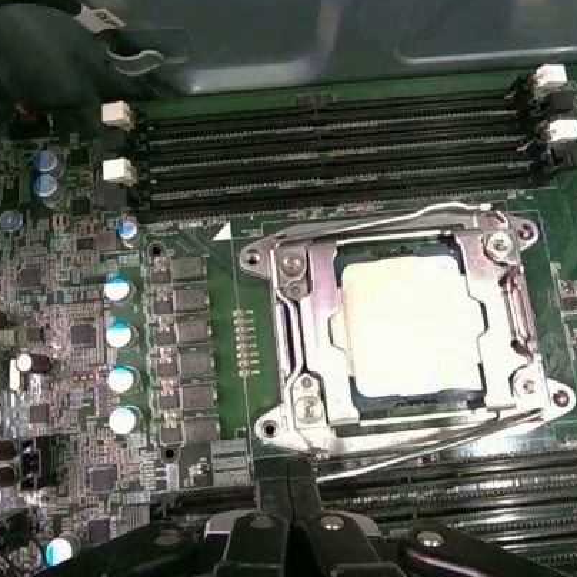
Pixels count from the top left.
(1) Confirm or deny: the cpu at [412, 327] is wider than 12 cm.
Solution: no
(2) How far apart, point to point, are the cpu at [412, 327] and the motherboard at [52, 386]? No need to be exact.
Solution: 12 cm
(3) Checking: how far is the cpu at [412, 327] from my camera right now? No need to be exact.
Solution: 18 cm
